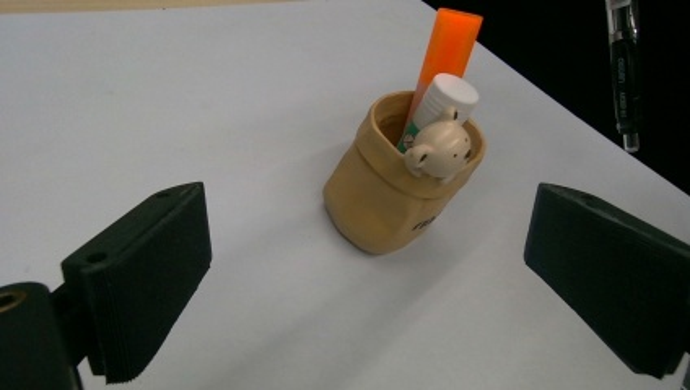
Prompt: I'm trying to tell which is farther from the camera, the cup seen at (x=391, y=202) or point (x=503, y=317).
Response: point (x=503, y=317)

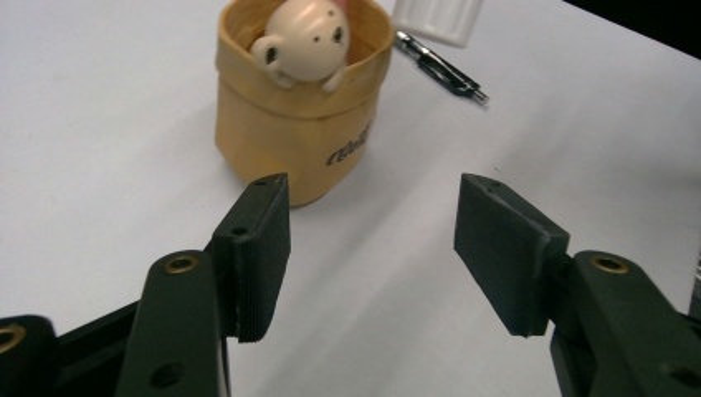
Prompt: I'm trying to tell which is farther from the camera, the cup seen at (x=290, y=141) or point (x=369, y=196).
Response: point (x=369, y=196)

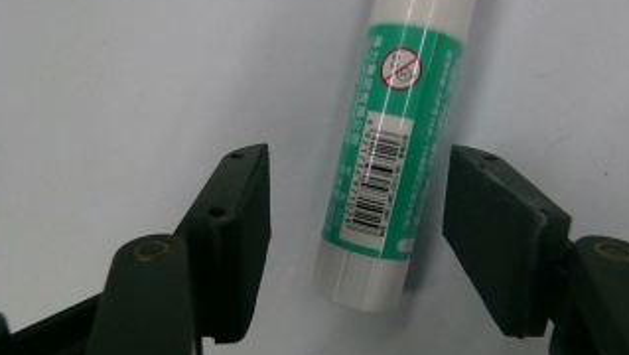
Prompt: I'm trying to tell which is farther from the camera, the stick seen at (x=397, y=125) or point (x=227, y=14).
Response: point (x=227, y=14)

